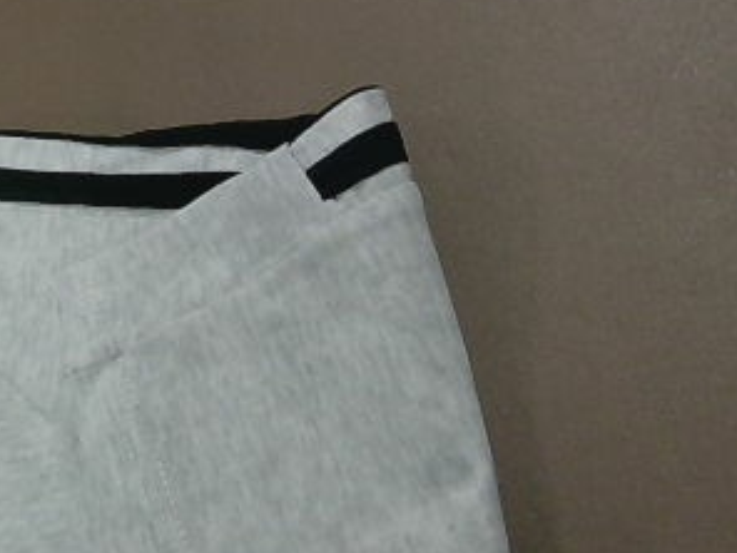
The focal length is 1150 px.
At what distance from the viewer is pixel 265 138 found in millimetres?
348

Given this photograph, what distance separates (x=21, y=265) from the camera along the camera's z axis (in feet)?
1.165

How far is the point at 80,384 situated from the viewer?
0.332 meters

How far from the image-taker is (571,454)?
0.291 meters

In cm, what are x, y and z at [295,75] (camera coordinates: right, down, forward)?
(-2.3, -6.3, 35.7)

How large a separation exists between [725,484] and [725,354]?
0.031m

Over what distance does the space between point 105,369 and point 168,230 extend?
4.5 cm

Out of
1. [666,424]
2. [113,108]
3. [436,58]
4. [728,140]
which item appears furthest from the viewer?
[113,108]

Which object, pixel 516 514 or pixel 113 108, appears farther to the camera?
pixel 113 108

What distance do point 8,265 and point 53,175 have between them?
0.032 m

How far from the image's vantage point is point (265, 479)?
30.7cm

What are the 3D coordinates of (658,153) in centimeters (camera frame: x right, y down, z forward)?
(7.6, -3.3, 31.3)

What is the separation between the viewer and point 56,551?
316 millimetres

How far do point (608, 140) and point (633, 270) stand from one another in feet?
0.126

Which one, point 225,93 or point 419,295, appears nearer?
point 419,295

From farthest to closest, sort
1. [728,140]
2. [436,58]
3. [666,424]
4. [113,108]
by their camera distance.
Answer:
[113,108] → [436,58] → [728,140] → [666,424]

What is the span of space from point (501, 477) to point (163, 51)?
0.587ft

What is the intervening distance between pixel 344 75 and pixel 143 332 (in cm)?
9.9

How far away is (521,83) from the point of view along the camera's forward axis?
1.094 ft

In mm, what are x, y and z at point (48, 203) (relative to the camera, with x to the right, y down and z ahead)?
(-102, -23, 359)

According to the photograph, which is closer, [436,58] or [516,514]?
[516,514]

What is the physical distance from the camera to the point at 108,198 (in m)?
0.354

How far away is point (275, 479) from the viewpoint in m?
0.306
